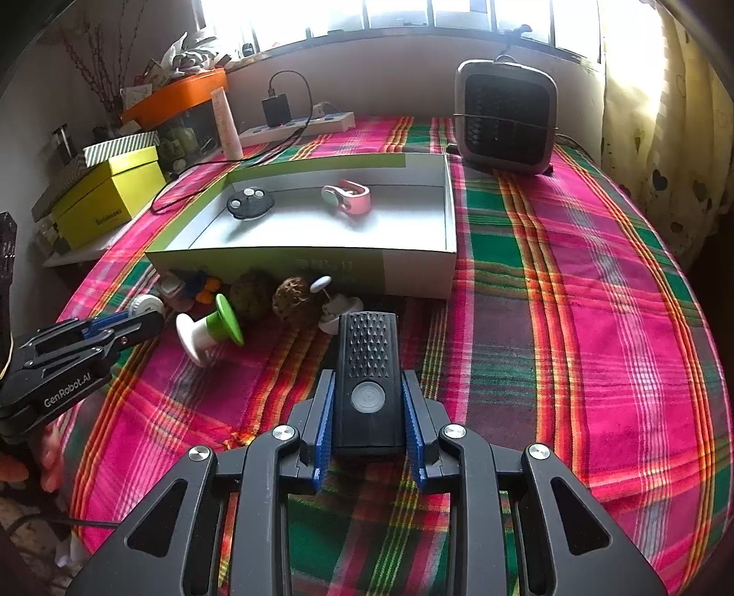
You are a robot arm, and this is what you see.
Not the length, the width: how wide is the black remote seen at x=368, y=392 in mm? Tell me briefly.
Roughly 26 mm.

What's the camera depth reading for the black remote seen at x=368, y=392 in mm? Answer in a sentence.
The camera is 105 mm from the black remote seen at x=368, y=392.

